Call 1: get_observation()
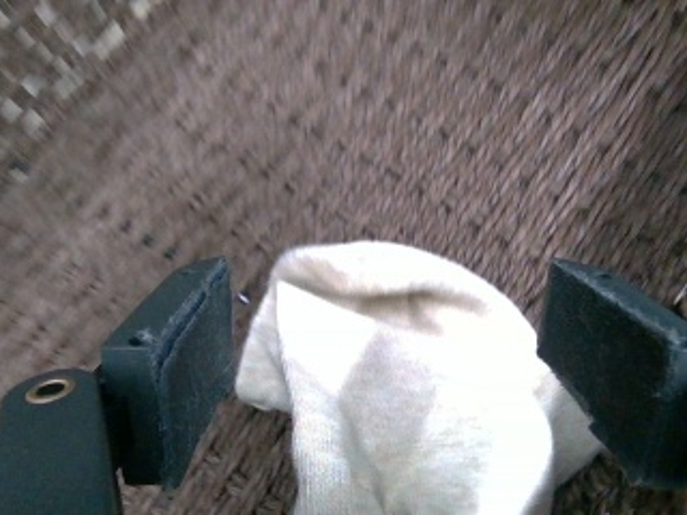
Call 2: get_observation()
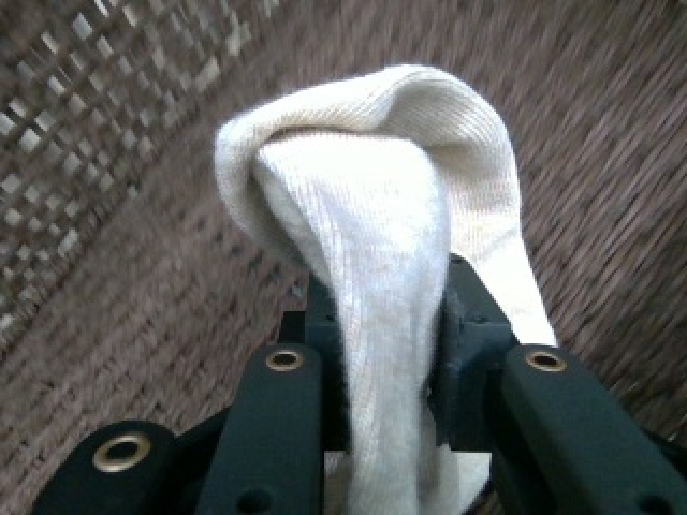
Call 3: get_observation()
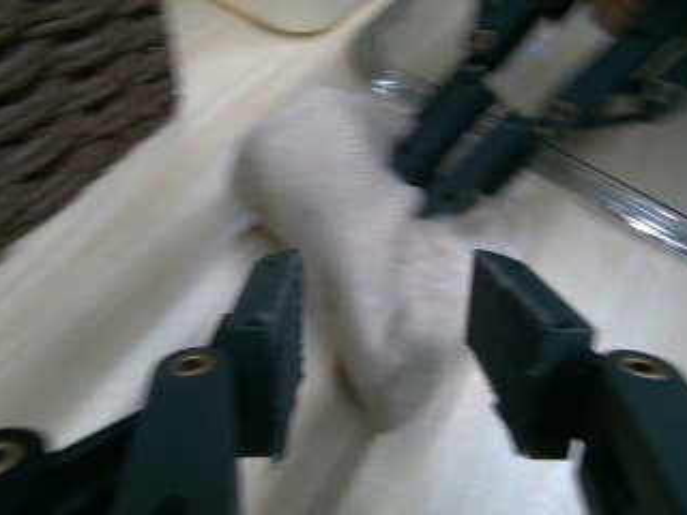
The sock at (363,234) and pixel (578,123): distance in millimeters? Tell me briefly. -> The Euclidean distance from the sock at (363,234) to pixel (578,123) measures 64 millimeters.
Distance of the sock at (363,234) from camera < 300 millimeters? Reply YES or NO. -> YES.
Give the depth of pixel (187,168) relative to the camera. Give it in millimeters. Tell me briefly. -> From the viewpoint of this photo, pixel (187,168) is 166 millimeters away.
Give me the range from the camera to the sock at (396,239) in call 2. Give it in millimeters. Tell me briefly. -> The camera is separated from the sock at (396,239) in call 2 by 82 millimeters.
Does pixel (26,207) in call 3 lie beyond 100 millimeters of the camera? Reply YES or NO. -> YES.
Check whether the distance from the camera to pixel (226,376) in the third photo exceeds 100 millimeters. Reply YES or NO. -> NO.
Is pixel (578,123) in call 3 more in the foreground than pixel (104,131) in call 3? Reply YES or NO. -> YES.
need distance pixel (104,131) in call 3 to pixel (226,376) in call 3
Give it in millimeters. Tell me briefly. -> As the crow flies, pixel (104,131) in call 3 to pixel (226,376) in call 3 is 114 millimeters.
